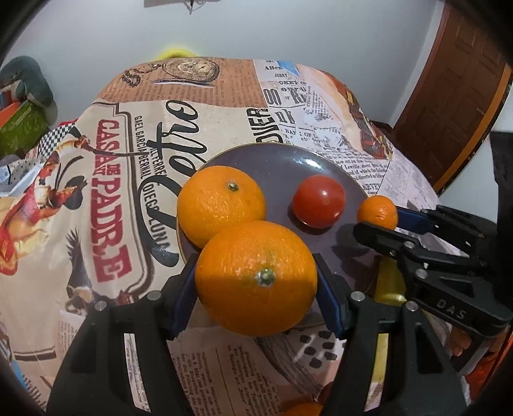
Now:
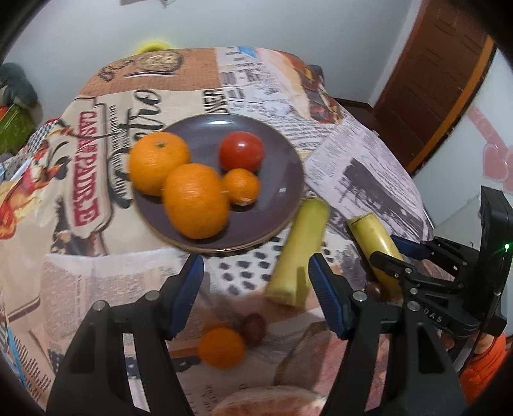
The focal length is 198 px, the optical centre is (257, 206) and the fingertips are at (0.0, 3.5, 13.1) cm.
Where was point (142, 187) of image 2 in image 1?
[203, 245]
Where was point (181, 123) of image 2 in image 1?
[236, 151]
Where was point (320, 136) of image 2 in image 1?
[378, 176]
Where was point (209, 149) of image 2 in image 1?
[275, 189]
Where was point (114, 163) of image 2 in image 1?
[146, 196]
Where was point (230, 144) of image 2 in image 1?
[311, 191]
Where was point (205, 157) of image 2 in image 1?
[272, 201]
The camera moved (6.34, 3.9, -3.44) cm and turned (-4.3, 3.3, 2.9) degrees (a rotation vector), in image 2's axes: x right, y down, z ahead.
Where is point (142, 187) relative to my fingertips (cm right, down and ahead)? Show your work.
Same point in image 1: (203, 245)
Lens distortion: too large to triangulate
Depth ≈ 16.2 cm
Right of the camera ≈ -10.8 cm
Down from the camera ≈ -1.8 cm
Offset = (right, down, depth) - fingertips = (-10.8, -1.8, 16.2) - (0.0, 3.5, 13.1) = (-10.8, -5.3, 3.1) cm
Would the fingertips close on that exact spot? no
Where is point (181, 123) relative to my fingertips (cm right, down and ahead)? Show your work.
Same point in image 1: (236, 151)
Lens distortion: too large to triangulate
Depth ≈ 23.5 cm
Right of the camera ≈ -10.2 cm
Down from the camera ≈ -11.2 cm
Offset = (right, down, depth) - fingertips = (-10.2, -11.2, 23.5) - (0.0, 3.5, 13.1) = (-10.2, -14.7, 10.4) cm
Would the fingertips close on that exact spot? no
